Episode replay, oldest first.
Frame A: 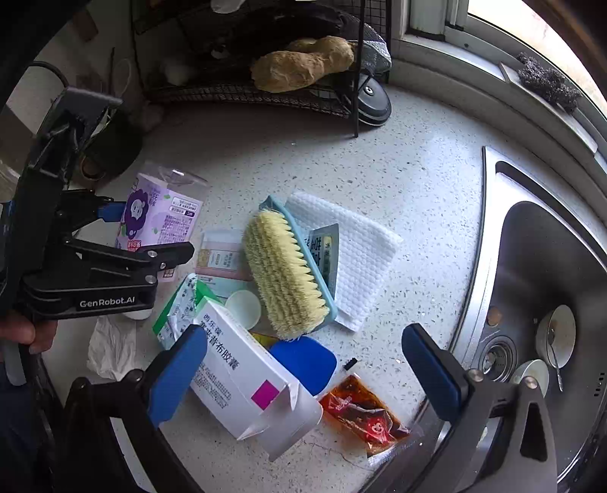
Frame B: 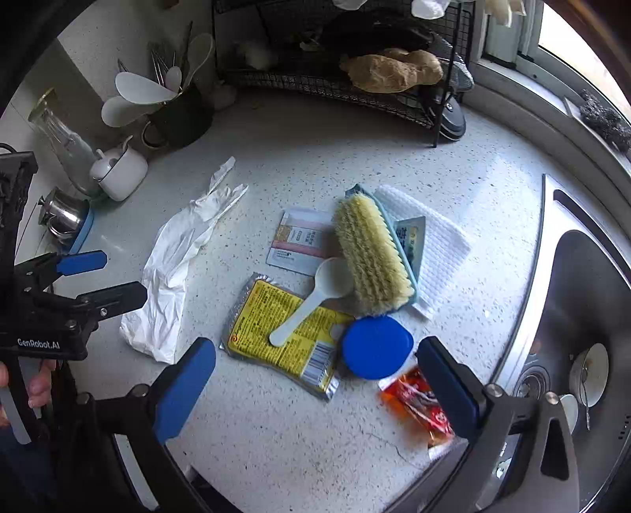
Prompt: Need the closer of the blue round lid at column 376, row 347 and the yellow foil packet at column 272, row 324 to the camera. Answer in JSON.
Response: {"estimate": "blue round lid"}

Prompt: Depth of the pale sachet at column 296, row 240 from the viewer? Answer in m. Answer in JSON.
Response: {"estimate_m": 0.198}

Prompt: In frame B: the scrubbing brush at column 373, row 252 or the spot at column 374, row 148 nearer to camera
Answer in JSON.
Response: {"estimate": "scrubbing brush at column 373, row 252"}

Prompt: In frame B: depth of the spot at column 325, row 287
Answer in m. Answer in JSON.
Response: {"estimate_m": 0.171}

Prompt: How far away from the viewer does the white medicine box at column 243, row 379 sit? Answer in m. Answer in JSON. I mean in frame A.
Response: {"estimate_m": 0.117}

